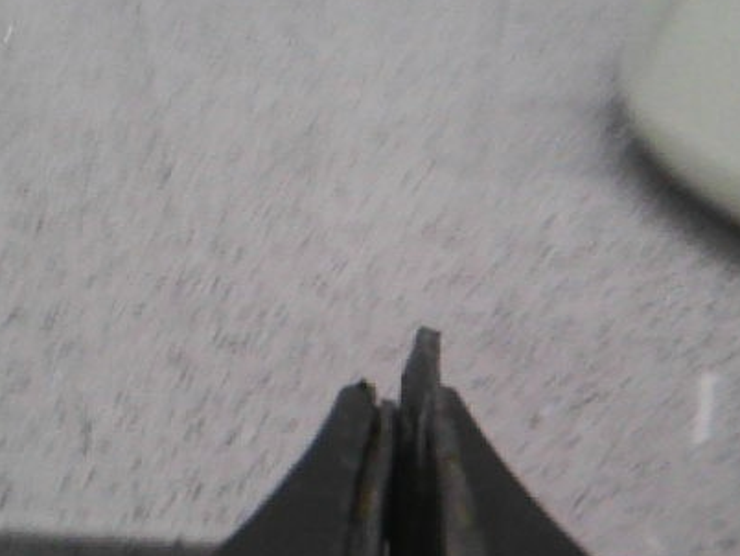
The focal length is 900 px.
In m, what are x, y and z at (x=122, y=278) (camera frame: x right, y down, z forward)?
(-0.076, 0.000, 0.283)

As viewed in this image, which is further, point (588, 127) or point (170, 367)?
point (588, 127)

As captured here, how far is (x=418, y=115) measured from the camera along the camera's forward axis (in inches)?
15.51

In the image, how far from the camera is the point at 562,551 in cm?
7.5

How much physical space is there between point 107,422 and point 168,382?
0.064 ft

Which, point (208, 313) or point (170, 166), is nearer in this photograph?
point (208, 313)

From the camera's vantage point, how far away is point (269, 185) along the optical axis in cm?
33.6

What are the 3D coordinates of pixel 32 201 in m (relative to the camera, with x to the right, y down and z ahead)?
(-0.117, -0.027, 0.320)

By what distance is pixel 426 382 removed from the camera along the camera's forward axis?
0.366ft

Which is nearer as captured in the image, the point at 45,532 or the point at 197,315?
the point at 45,532

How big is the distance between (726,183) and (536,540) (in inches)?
9.38

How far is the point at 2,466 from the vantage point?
21.9 cm

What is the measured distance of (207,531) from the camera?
20.4cm

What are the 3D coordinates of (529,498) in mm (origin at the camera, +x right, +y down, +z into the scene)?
(15, 21, 86)

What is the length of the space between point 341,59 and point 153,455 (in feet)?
0.889

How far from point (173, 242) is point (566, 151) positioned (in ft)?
0.541

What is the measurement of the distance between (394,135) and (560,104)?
8.7 cm

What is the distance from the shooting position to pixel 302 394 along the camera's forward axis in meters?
0.242

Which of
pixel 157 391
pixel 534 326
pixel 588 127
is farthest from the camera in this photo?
pixel 588 127

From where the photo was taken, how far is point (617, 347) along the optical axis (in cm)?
26.1

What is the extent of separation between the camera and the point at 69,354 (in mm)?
253

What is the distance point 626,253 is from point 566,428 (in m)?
0.092

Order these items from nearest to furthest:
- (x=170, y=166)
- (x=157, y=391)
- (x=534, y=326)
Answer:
1. (x=157, y=391)
2. (x=534, y=326)
3. (x=170, y=166)
